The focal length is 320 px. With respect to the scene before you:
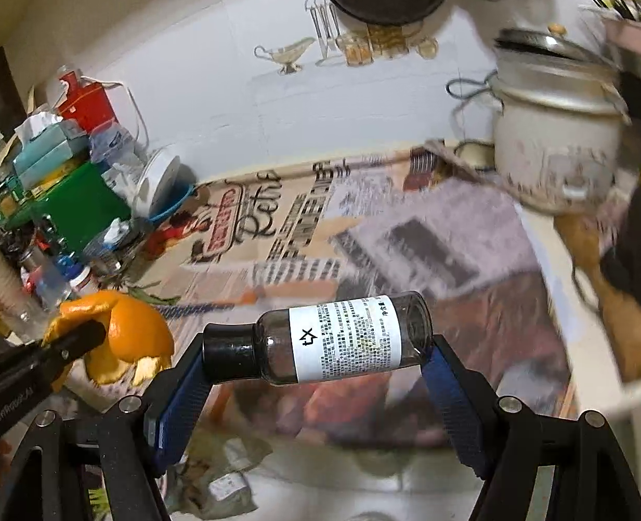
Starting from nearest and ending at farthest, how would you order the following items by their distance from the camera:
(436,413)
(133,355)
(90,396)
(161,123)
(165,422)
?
1. (165,422)
2. (133,355)
3. (436,413)
4. (90,396)
5. (161,123)

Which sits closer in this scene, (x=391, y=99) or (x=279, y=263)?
(x=279, y=263)

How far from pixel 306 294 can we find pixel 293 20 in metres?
0.51

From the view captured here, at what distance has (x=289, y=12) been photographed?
1.553 feet

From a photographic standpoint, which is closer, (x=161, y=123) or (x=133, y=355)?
(x=133, y=355)

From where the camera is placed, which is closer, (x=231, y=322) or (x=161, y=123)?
(x=231, y=322)

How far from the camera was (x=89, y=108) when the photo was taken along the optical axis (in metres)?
0.58

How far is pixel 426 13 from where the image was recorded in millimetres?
416

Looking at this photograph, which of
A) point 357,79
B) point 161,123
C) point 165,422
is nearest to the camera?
point 165,422

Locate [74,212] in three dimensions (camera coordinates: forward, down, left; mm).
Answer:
(556, -107, 553)

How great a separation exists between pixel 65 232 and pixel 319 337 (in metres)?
0.72

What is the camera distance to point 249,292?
1.539ft

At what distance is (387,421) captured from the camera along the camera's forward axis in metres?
0.28

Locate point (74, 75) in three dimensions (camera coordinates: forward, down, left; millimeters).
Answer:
(537, -481, 639)

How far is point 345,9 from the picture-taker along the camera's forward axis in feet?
1.40

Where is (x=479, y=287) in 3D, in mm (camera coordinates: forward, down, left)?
(368, 34, -200)

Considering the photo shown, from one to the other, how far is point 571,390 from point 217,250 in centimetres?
59.0

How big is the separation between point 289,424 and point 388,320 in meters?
0.26

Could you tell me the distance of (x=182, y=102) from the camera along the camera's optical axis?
2.071ft

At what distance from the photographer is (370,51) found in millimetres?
509

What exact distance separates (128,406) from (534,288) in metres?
0.42

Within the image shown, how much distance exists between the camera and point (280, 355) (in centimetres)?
9.8

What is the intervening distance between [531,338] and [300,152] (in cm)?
58.2
